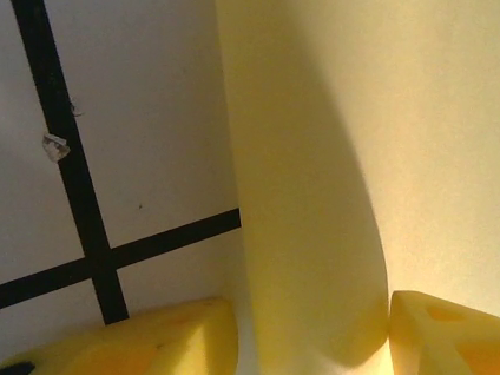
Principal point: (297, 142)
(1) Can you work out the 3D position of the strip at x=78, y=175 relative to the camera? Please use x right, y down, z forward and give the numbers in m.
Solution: (-0.034, 0.005, 0.072)
